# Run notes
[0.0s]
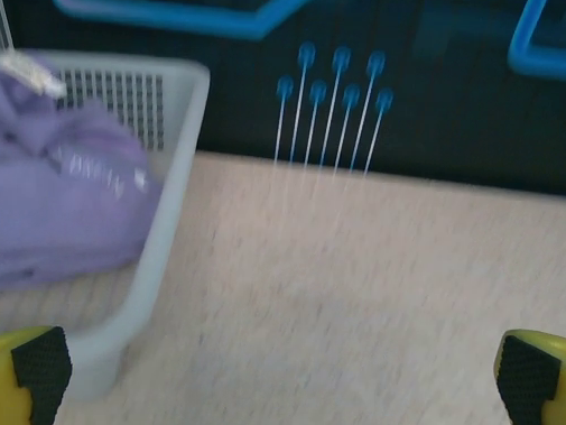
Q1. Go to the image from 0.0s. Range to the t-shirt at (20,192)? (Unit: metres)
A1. Approx. 0.281 m

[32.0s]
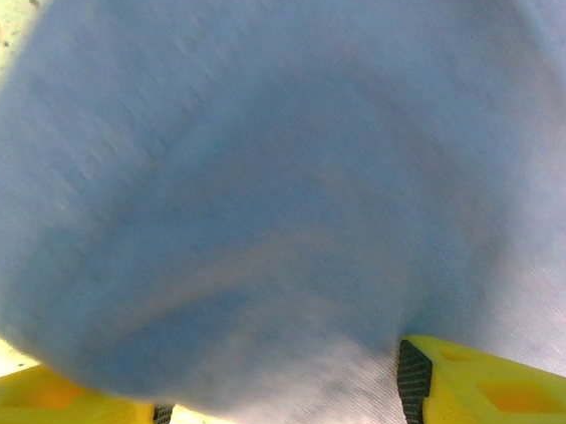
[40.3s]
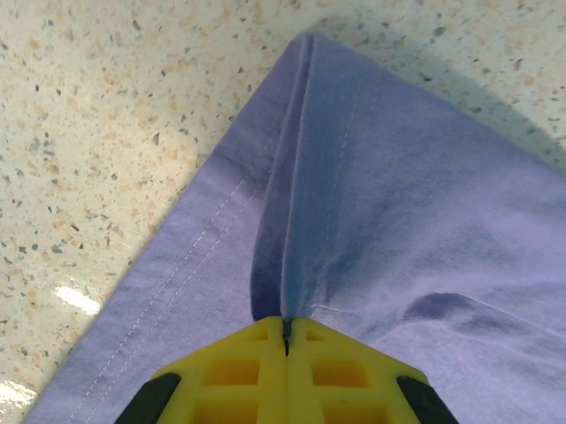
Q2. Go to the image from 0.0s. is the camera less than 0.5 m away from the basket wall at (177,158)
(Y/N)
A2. Y

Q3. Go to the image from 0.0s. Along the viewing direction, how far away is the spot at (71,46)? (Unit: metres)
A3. Approx. 0.456 m

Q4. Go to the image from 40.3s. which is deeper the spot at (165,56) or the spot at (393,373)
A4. The spot at (165,56)

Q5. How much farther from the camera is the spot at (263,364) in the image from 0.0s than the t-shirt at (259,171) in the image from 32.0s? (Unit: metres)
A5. 0.226 m

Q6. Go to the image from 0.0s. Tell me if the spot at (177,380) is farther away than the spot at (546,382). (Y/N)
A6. Y

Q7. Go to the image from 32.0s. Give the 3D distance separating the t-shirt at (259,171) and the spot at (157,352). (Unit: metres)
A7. Approx. 0.044 m

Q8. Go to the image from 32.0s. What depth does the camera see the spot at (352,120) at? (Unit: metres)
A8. Approx. 0.077 m

